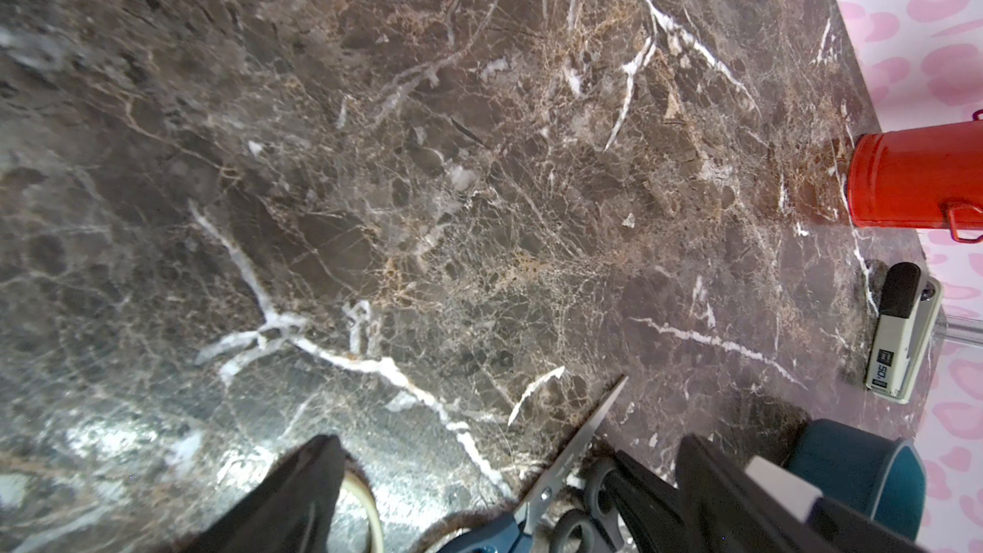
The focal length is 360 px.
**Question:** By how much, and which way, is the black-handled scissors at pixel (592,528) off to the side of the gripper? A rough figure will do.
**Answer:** Right 5 cm.

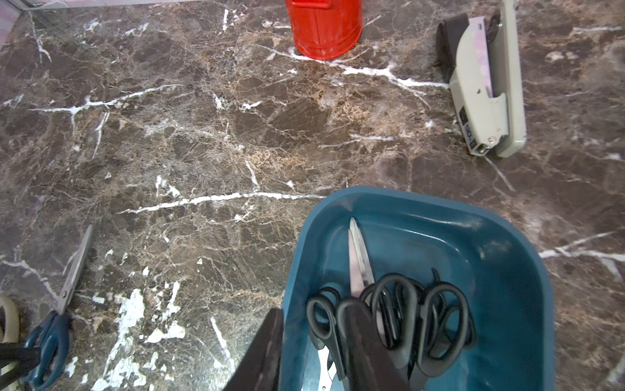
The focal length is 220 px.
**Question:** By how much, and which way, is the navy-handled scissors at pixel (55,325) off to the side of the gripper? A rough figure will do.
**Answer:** Left 30 cm.

